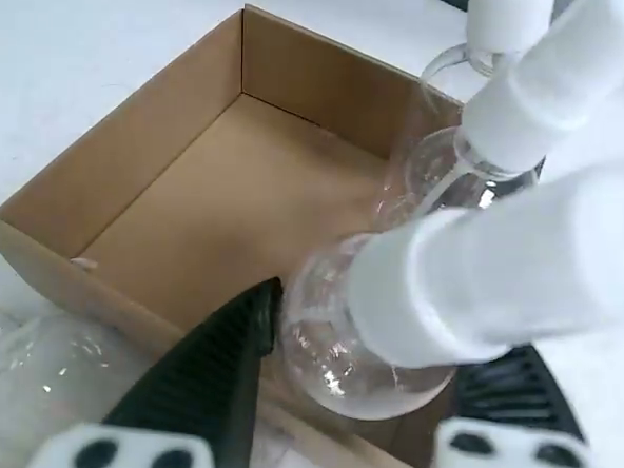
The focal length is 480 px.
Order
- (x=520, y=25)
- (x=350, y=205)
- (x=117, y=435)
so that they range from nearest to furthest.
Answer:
(x=117, y=435) < (x=520, y=25) < (x=350, y=205)

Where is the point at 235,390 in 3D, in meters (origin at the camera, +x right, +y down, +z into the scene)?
(-0.015, 0.030, 0.093)

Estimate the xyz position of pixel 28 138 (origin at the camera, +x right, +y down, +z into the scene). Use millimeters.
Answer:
(-146, -49, 248)

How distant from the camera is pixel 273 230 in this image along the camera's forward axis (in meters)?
0.233

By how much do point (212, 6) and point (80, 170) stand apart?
0.193 m

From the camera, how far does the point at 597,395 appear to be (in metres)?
0.209

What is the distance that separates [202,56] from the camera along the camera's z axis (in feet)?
0.739

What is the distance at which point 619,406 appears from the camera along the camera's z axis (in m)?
0.208

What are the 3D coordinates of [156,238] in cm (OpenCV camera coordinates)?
(-7.2, 0.2, 22.1)

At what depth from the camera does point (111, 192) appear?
8.31 inches

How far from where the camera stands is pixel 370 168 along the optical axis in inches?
10.22

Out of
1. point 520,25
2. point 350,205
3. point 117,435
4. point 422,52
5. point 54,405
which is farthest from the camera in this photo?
point 422,52

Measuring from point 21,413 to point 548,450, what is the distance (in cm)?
17.9

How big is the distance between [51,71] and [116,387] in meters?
0.195

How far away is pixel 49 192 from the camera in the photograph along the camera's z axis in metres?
0.179

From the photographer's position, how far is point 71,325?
0.182 metres

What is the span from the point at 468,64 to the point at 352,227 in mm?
108

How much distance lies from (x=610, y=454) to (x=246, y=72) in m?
0.247

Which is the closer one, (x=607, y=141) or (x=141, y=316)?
(x=141, y=316)

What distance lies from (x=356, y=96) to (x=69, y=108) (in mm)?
158

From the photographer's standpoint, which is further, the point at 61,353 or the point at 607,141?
the point at 607,141

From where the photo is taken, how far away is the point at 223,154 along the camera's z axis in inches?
9.93

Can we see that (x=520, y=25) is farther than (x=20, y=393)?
No
